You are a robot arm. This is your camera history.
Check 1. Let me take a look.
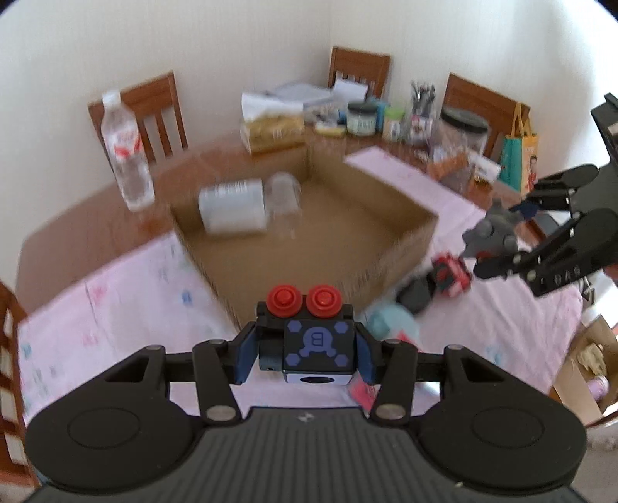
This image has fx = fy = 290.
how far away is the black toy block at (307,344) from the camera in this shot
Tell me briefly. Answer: Roughly 12.7 cm.
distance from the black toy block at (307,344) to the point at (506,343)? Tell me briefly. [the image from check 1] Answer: Approximately 28.3 cm.
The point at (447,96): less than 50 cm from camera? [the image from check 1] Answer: no
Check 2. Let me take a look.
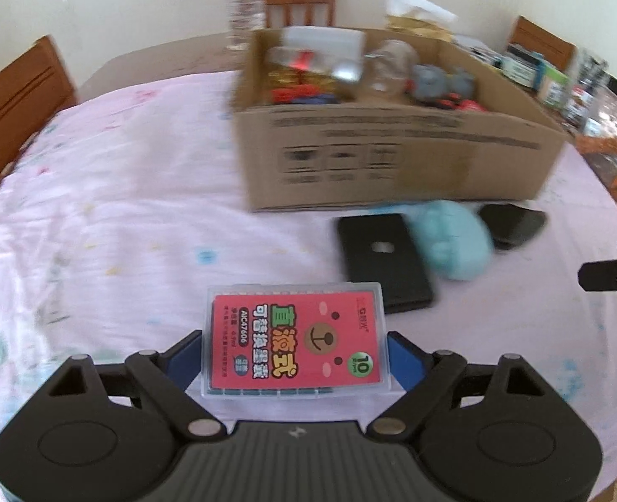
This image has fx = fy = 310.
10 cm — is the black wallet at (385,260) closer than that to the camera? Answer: no
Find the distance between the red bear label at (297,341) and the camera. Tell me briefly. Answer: It's about 13.4 cm away.
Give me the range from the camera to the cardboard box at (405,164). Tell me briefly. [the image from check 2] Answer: Depth: 18.4 cm.
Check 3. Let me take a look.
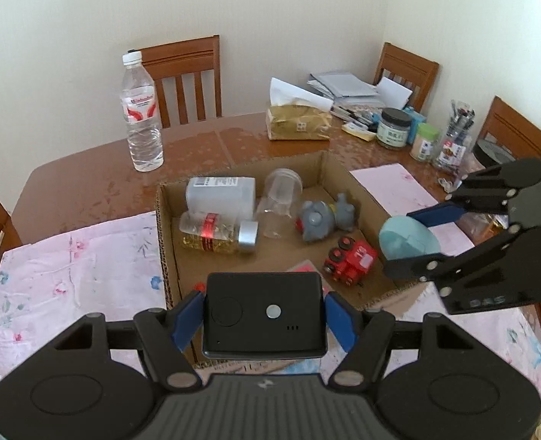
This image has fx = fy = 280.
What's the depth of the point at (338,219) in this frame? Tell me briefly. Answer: Close to 34.7 cm.
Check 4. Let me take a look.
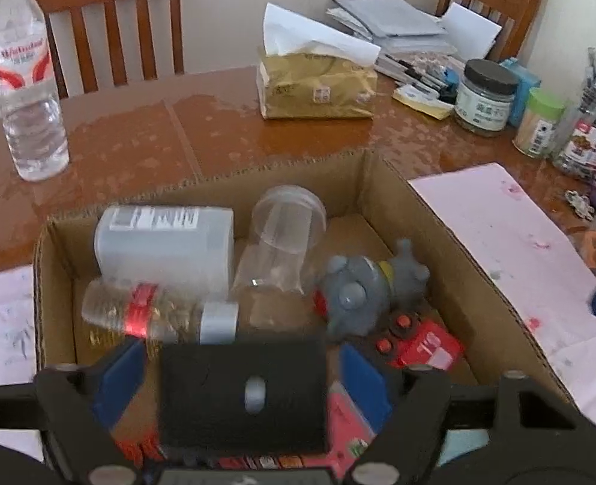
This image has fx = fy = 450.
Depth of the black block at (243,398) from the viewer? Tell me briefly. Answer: Looks like 13.6 cm.
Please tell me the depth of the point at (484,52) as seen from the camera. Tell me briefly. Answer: Roughly 115.1 cm.
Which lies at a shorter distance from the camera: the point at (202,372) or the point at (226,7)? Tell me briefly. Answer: That's the point at (202,372).
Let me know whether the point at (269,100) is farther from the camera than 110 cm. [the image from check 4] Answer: no
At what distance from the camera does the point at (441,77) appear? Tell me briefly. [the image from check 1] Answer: The point at (441,77) sits about 97.3 cm away.
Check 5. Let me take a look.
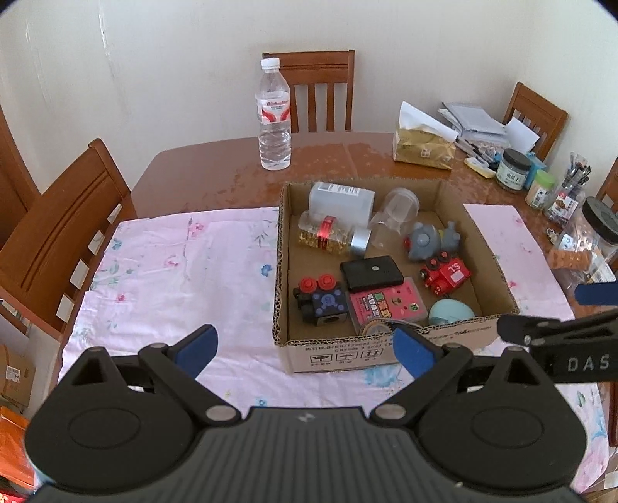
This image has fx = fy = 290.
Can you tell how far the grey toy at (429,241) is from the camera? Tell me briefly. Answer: Approximately 34.0 cm.
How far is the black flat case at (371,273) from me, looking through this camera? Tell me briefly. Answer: I'd say 33.0 cm.
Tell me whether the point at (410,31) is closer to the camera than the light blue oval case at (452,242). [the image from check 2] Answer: no
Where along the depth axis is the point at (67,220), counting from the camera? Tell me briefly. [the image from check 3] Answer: Around 39.0 cm.
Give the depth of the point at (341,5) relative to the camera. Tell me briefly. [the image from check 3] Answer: Somewhere near 108.7 cm.
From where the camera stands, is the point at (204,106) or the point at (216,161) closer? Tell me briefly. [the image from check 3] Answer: It looks like the point at (216,161) is nearer.
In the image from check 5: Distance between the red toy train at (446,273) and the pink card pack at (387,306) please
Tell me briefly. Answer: Around 8.3 cm.
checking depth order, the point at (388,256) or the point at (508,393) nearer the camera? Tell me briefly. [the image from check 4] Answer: The point at (508,393) is closest.
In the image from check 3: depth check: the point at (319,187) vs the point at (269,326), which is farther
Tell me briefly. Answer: The farther one is the point at (319,187).
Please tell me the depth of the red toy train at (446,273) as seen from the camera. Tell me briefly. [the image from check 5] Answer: Its depth is about 31.0 cm.
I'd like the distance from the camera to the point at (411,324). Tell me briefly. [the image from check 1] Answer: 27.9 cm from the camera.
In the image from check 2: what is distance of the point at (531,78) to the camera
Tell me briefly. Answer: 41.5 cm from the camera.
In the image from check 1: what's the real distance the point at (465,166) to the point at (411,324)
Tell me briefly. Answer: About 35.1 cm, straight-line.
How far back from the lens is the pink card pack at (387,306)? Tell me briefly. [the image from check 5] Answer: 30.9 cm from the camera.
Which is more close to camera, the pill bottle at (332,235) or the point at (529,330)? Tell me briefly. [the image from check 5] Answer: The point at (529,330) sits closer.
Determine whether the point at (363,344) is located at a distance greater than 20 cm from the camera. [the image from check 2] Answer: no
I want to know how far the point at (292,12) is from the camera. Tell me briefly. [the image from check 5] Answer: Looks like 84.7 cm.
